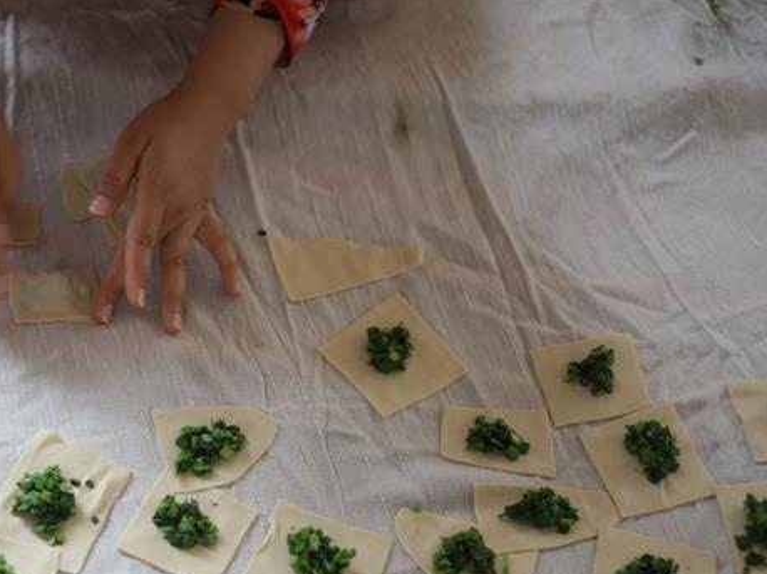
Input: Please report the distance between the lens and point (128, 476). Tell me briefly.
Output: Roughly 1.027 m from the viewpoint.
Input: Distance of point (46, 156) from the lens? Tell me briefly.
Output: About 1.152 m from the camera.
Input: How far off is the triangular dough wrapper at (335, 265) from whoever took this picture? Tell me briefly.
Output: Approximately 1.115 m.
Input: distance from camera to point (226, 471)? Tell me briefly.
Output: I'd say 1.033 m.
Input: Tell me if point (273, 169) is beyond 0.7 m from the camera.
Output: yes
